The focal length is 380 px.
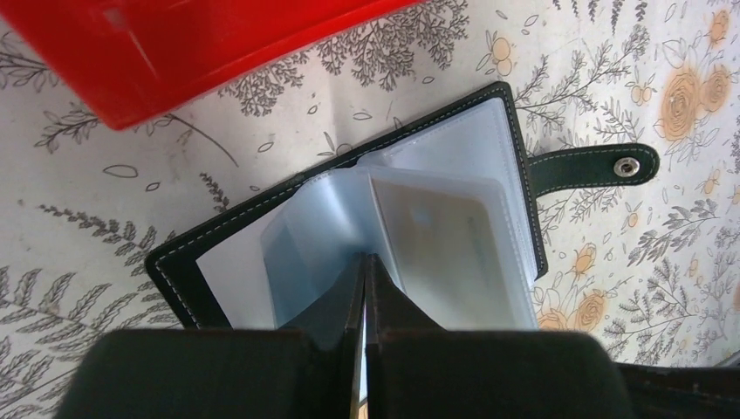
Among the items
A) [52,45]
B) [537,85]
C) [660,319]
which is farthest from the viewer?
[660,319]

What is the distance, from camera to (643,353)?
0.903 feet

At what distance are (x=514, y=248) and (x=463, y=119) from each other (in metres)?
0.058

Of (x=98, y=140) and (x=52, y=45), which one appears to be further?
(x=98, y=140)

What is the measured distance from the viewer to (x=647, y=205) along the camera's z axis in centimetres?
24.0

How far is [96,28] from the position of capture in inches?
2.65

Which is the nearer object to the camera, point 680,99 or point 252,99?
point 252,99

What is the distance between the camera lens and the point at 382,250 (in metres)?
0.145

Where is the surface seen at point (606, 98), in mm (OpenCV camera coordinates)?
(127, -62, 201)

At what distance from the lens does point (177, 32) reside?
0.077m

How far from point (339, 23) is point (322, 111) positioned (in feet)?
0.129

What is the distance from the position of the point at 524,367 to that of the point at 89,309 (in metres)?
0.132

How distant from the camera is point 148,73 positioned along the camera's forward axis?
0.258ft

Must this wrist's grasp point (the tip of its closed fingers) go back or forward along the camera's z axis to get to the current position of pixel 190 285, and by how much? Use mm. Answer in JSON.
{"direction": "back", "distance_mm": 26}

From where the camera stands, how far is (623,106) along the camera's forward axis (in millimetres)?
209

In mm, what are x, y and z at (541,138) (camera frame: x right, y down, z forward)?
(84, -37, 186)

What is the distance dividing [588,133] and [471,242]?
11.8 centimetres

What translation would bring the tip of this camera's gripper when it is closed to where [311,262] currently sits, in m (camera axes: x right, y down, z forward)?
(-0.020, -0.001, -0.011)

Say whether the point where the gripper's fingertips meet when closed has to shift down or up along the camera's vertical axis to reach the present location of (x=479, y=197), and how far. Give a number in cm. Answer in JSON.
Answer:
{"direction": "up", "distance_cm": 2.4}

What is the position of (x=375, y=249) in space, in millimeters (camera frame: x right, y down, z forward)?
(1, 14, 145)

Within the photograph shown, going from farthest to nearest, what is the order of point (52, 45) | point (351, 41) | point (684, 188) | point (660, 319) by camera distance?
point (660, 319) → point (684, 188) → point (351, 41) → point (52, 45)

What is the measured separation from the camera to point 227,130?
0.123 m

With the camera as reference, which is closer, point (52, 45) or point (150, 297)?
point (52, 45)

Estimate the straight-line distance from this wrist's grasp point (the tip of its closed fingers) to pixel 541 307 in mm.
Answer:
122

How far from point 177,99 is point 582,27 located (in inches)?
7.46

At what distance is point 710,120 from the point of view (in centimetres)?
25.3

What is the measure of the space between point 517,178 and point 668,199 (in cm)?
15.1
